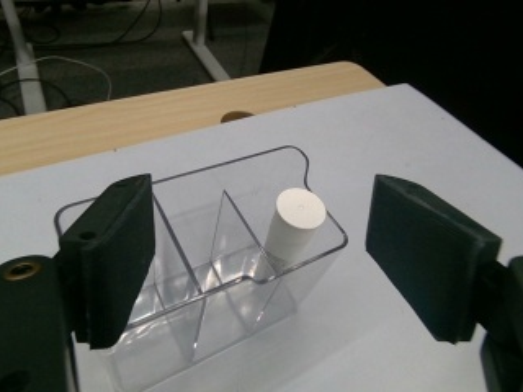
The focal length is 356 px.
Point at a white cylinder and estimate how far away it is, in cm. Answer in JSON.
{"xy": [293, 224], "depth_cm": 17.5}
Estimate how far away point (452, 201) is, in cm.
34.0
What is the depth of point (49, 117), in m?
0.361
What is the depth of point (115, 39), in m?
1.619
